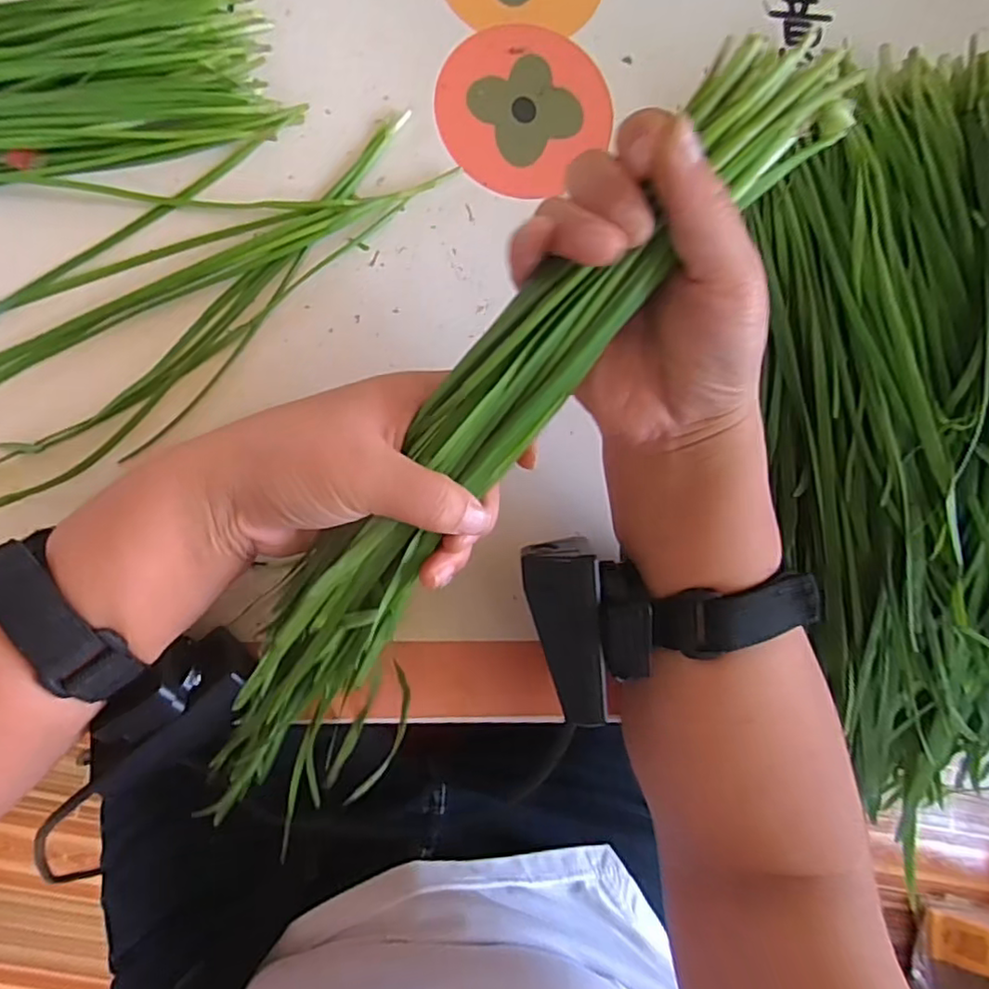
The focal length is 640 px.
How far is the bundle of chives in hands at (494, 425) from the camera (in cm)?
23.5
